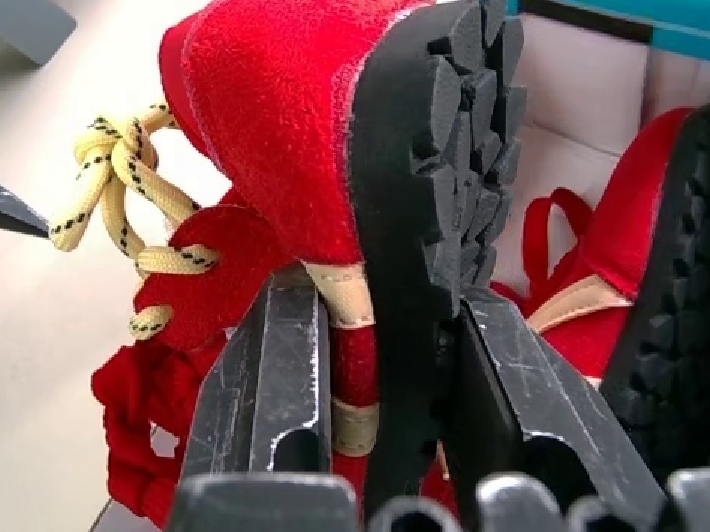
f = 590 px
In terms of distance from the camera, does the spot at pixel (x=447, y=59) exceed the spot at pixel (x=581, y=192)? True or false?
false
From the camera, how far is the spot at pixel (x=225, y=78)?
8 cm
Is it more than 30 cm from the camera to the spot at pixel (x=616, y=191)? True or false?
false
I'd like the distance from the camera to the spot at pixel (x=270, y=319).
7 cm
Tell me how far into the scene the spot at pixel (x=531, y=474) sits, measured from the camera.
6 cm
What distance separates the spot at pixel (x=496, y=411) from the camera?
7 cm
